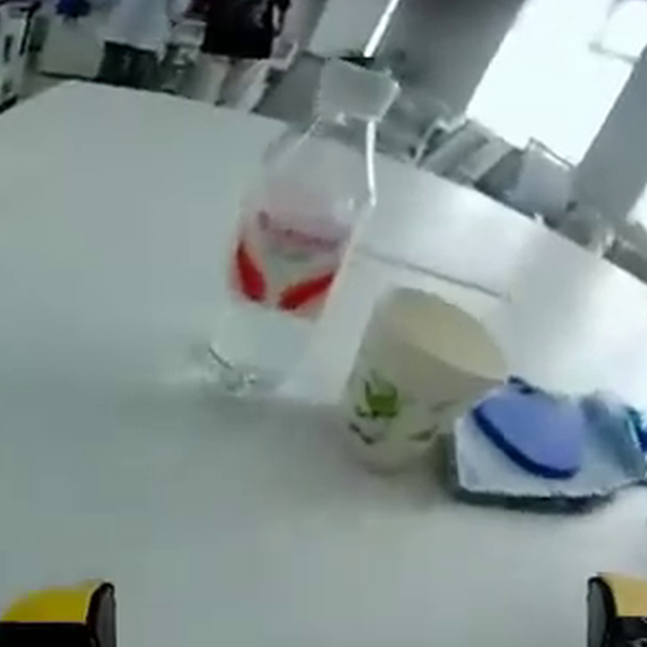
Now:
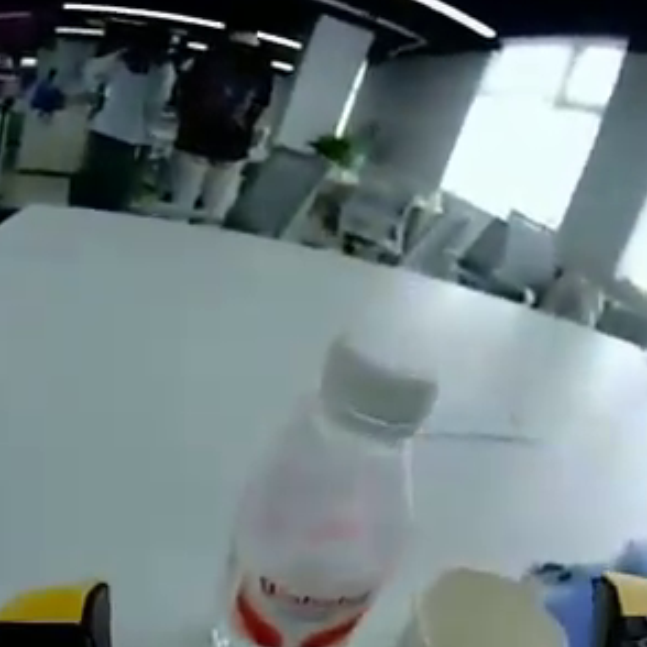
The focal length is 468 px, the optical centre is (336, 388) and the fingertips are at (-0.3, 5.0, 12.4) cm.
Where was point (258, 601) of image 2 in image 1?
[253, 243]
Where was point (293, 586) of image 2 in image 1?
[282, 218]
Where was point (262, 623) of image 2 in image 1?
[253, 269]
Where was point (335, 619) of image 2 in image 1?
[311, 267]
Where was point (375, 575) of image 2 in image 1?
[345, 226]
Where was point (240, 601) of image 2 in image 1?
[239, 252]
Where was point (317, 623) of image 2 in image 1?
[297, 268]
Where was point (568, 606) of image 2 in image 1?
[528, 407]
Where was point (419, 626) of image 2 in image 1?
[377, 322]
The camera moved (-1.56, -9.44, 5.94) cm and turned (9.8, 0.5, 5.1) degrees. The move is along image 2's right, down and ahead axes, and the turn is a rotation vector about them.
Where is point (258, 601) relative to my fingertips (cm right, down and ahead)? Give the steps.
Same point in image 1: (253, 243)
Lens distortion: too large to triangulate
Estimated depth ≈ 13.9 cm
Right of the camera ≈ -2.5 cm
Down from the camera ≈ 6.9 cm
From the fingertips = (right, down, depth) - fingertips = (-2.5, 6.9, 13.9) - (-0.3, 5.0, 12.4) = (-2.2, 1.9, 1.5) cm
Would the fingertips close on that exact spot? no
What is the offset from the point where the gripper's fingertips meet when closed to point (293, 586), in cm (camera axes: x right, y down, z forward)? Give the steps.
Same point in image 1: (282, 218)
Lens distortion: too large to triangulate
Estimated depth ≈ 13.3 cm
Right of the camera ≈ -1.3 cm
Down from the camera ≈ 6.0 cm
From the fingertips = (right, down, depth) - fingertips = (-1.3, 6.0, 13.3) - (-0.3, 5.0, 12.4) = (-1.0, 1.0, 0.9) cm
Would the fingertips close on that exact spot? maybe
